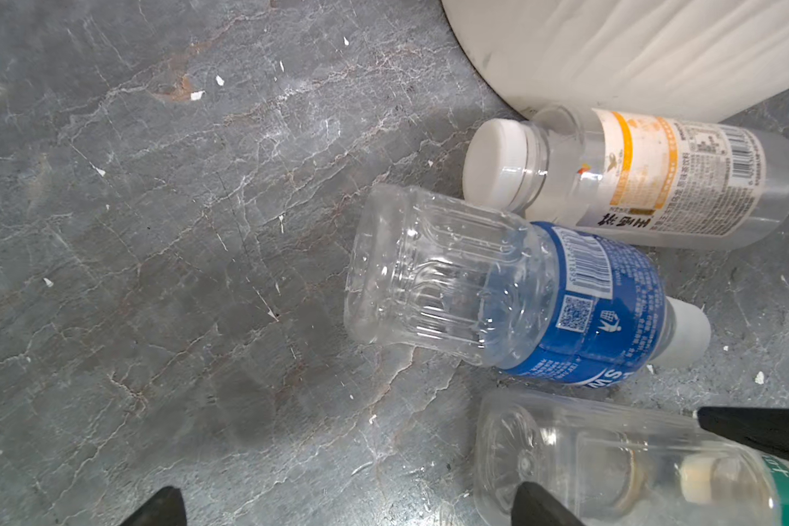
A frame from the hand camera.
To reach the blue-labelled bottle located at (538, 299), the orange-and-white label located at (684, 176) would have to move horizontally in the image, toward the left.
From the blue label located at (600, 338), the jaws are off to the left as seen in the photo.
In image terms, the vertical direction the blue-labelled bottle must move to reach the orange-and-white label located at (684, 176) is up.
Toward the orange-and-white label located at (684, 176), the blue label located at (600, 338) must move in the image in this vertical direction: up.
